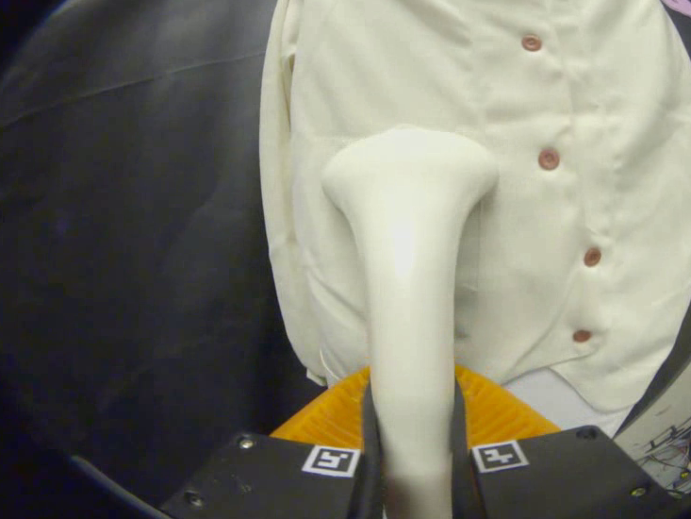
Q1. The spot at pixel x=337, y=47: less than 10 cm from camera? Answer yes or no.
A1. No

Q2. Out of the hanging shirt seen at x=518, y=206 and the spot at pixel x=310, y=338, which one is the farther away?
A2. The spot at pixel x=310, y=338

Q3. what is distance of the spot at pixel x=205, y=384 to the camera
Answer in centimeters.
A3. 38 cm

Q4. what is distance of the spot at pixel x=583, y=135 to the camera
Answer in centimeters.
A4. 14 cm

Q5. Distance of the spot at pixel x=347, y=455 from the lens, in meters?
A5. 0.07 m

